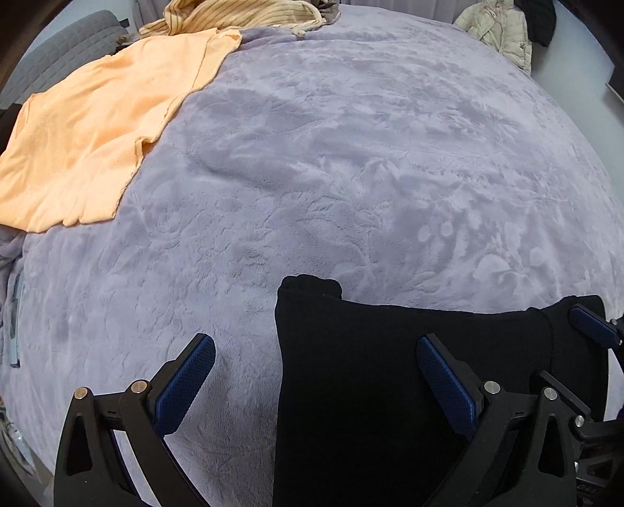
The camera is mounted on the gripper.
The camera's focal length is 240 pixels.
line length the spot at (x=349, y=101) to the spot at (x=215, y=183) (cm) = 16.2
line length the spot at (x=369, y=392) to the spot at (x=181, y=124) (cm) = 30.4
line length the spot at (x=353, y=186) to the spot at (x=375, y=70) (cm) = 22.4
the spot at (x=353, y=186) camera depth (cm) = 16.7
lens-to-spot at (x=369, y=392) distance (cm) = 11.8
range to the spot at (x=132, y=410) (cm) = 5.3
